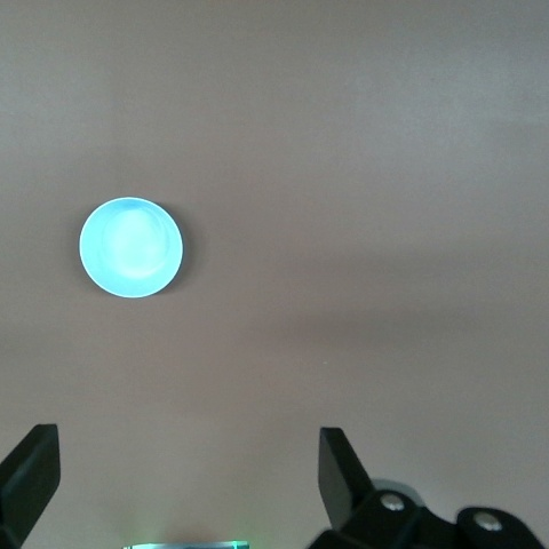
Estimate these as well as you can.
Input: Tell me the along-axis distance from the gripper's tips to the blue bowl at (x=132, y=246). Tell me briefly.
Output: About 404 mm, forward only.
Input: What's the horizontal offset of the blue bowl at (x=132, y=246) from the tool tip in this view? Tell me briefly.
Output: Best guess: 99 mm left.
Input: In the wrist camera's image, what's the vertical gap between the blue bowl at (x=132, y=246) and the gripper's pointing direction? Tell me briefly.
Output: Around 51 mm up, I think.
